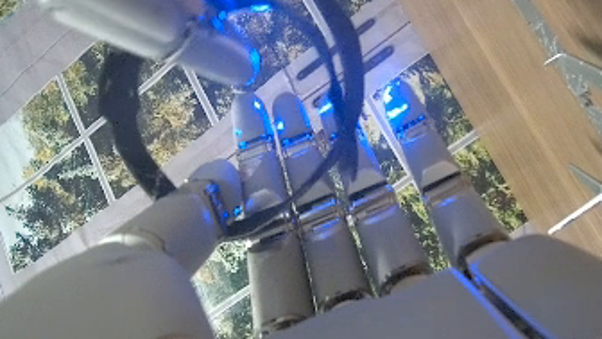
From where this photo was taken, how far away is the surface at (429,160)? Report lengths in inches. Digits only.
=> 5.0
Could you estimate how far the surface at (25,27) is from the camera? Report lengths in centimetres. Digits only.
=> 73.1
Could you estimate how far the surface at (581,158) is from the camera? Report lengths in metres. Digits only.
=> 0.251
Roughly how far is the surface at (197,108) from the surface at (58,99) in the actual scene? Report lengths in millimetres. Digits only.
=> 254
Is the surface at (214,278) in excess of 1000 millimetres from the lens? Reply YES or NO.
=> NO
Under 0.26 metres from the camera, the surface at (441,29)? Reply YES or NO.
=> NO
